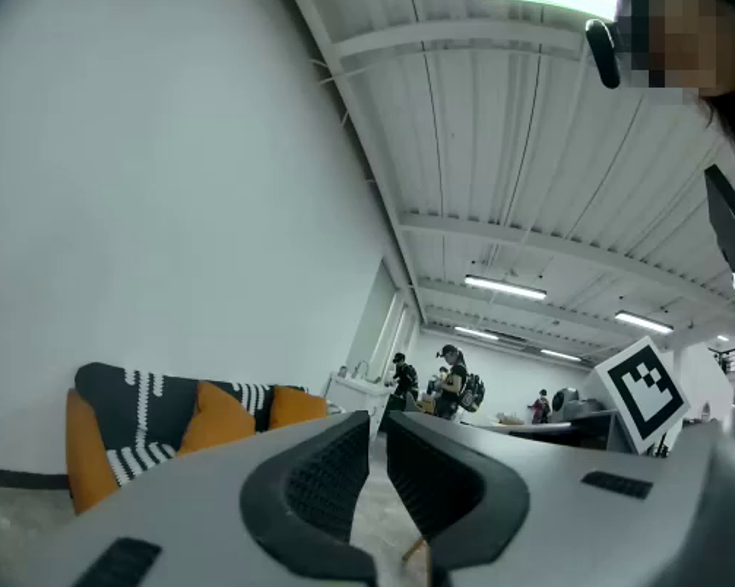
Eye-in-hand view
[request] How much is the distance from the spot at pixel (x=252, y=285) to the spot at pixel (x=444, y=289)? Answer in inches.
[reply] 139.2 in
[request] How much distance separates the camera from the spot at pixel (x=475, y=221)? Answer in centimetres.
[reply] 233.5 cm
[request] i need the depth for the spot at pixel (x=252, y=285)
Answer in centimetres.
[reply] 121.3 cm
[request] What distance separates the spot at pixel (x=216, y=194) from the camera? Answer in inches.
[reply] 36.0 in
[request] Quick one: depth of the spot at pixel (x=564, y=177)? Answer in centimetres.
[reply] 138.1 cm
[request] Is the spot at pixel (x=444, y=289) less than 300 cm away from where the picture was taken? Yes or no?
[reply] No
